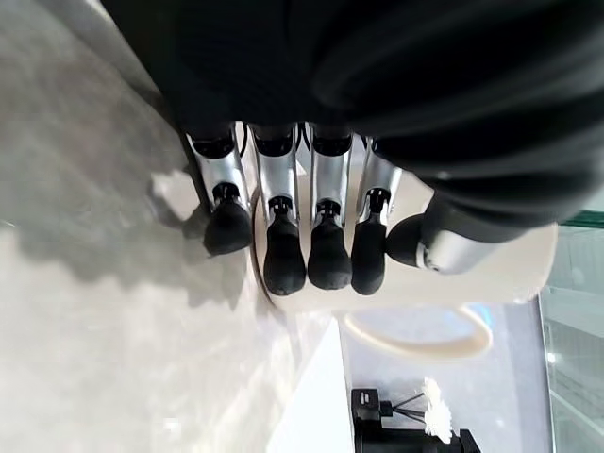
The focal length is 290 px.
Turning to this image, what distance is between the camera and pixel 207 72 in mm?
66

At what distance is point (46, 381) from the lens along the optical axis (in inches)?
2.58

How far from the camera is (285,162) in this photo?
0.426 feet

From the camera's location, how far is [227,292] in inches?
5.56

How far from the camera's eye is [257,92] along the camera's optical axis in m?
0.069

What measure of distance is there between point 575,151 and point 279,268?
102 mm

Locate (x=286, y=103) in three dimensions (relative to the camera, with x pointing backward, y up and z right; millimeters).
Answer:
(-70, 34, -5)

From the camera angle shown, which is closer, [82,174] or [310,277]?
[82,174]

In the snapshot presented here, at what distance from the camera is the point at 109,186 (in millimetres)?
85

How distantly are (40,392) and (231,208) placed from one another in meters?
0.078

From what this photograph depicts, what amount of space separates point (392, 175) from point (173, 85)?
0.089 m

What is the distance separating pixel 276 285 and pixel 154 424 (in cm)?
6.3

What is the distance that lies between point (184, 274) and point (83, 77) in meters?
0.067

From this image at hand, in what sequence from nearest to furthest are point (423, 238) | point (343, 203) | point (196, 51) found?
point (196, 51) → point (423, 238) → point (343, 203)

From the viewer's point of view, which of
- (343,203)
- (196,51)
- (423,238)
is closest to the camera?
(196,51)

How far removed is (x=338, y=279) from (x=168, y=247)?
0.229 ft

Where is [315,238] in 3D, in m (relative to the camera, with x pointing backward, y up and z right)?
(-0.137, 0.003, 0.004)

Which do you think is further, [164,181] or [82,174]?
[164,181]

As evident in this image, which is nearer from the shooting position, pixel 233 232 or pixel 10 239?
pixel 10 239

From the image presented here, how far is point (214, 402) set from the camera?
123 millimetres

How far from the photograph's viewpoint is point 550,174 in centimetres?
5.6

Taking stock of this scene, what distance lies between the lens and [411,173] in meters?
0.071

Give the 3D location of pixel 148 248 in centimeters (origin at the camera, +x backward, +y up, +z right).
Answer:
(-9.7, -0.2, -5.2)
